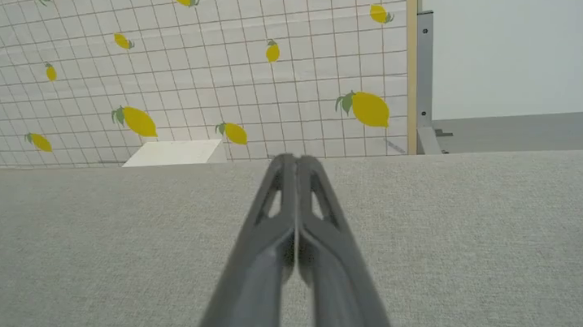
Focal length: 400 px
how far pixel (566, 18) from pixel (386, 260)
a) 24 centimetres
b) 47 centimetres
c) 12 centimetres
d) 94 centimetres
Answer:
d
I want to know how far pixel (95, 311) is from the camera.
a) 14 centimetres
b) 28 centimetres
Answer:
b
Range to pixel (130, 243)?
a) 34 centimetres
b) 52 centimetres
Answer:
a
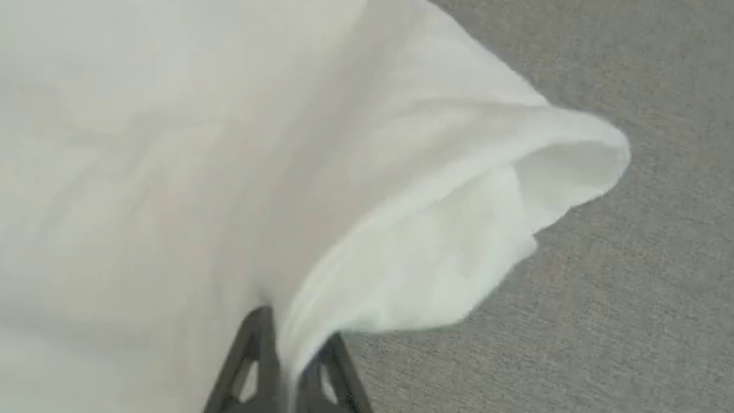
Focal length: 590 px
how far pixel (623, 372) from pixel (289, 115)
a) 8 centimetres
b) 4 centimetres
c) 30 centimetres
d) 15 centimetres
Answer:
d
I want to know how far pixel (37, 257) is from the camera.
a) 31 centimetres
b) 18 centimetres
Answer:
b
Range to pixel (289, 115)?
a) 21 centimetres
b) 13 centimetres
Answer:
a
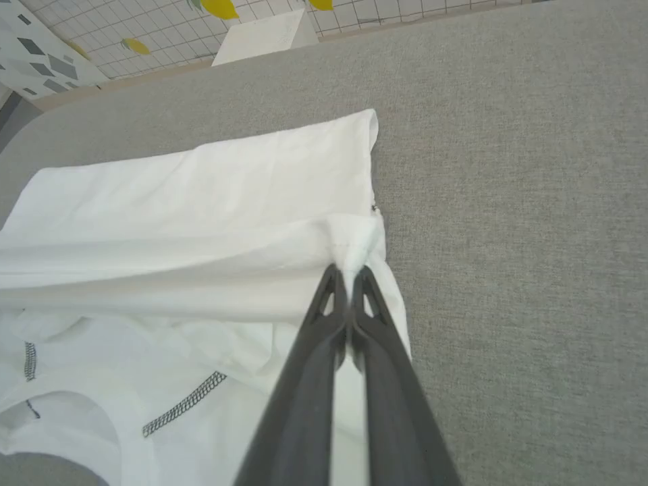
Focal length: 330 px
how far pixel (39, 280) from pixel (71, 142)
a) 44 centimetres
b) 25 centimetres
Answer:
b
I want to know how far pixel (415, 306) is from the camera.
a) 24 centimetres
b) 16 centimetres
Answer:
b
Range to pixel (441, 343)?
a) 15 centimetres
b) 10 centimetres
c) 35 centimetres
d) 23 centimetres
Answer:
a
